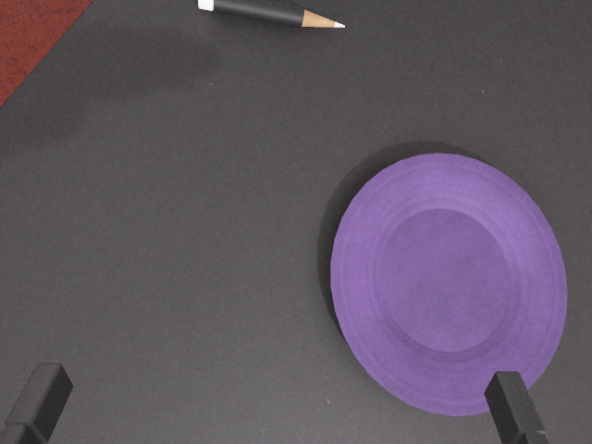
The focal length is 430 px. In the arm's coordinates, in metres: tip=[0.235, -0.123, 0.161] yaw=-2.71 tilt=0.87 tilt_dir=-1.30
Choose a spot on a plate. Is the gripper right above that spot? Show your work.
Plate: pixel (447, 281)
Going straight down, the gripper lands at: (235, 331)
Offset right in the picture ≈ 0.144 m
Offset up in the picture ≈ 0.036 m
Picture right, in the arm's axes = (cos(yaw), sin(yaw)) = (cos(-2.71), sin(-2.71)) = (-0.908, -0.418)
Picture up, in the arm's axes = (-sin(yaw), cos(yaw)) = (0.418, -0.908)
Move = offset right × picture right + offset up × picture up = 0.144 × (-0.908, -0.418) + 0.036 × (0.418, -0.908) = (-0.116, -0.093) m
Goal = tip + move = (0.235, -0.123) + (-0.116, -0.093) = (0.119, -0.216) m
Distance to move = √((-0.116)² + (-0.093)²) = 0.149 m
Lined up (within 0.02 m)? 0.149 ≥ 0.02, so no
